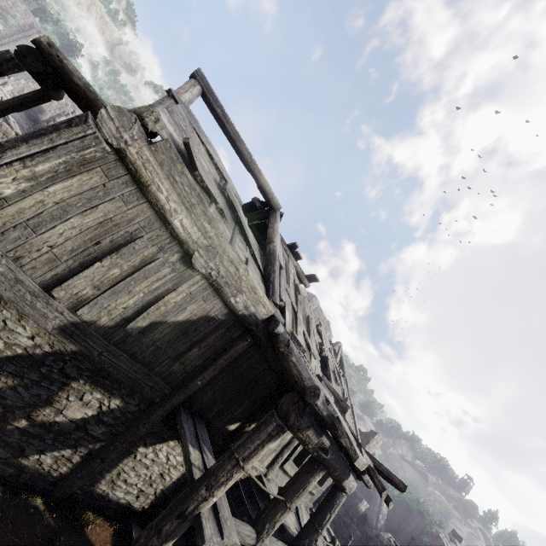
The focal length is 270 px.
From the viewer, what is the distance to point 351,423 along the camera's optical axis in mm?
11688

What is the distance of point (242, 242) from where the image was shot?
670cm

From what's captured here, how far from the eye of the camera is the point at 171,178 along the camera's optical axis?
183 inches

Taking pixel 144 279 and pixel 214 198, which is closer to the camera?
pixel 144 279

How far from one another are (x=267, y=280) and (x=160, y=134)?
4148 millimetres

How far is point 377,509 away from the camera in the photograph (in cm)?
2648

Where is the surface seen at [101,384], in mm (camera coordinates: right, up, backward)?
(-3201, -2084, -5109)

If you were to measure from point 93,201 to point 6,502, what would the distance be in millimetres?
5308

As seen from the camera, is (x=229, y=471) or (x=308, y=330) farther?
(x=308, y=330)

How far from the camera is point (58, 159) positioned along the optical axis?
11.9ft

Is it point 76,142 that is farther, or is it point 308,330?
point 308,330

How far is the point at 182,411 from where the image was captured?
6008mm

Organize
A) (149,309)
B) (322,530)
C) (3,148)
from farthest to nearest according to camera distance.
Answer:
(322,530) > (149,309) > (3,148)

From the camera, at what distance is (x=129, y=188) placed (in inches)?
173

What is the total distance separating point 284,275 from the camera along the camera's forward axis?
28.5 ft

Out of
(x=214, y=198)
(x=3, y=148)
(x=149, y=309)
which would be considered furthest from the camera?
(x=214, y=198)

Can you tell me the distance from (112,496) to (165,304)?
15.1 ft

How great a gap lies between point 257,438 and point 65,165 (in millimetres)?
5095

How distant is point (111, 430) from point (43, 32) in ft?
157

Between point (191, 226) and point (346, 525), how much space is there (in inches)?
780

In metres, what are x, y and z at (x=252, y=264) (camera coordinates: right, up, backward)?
(-0.51, 0.21, -6.91)

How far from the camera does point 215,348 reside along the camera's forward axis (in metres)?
6.23

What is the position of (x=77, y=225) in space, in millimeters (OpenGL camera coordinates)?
(-2989, 723, -4168)
